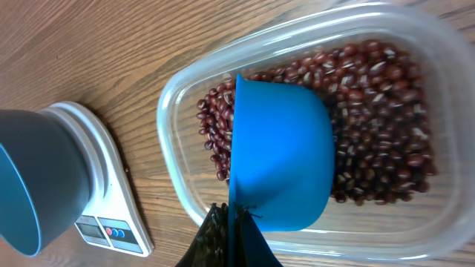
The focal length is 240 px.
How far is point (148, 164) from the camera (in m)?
0.29
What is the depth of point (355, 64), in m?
0.12
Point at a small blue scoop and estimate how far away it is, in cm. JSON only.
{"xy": [283, 153], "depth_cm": 10.2}
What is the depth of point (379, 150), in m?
0.13
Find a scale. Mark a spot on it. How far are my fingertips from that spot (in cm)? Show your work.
Where the fingertips would meet: at (234, 220), depth: about 9.5 cm
Scale: at (109, 223), depth: about 32.8 cm
Ahead = object depth - fingertip depth = 32.8 - 9.5 = 23.3 cm
Right of the fingertips: about -17.3 cm
Down from the fingertips: about 9.1 cm
Distance = sqrt(ahead^2 + right^2 + down^2) = sqrt(23.3^2 + (-17.3)^2 + 9.1^2) = 30.4 cm
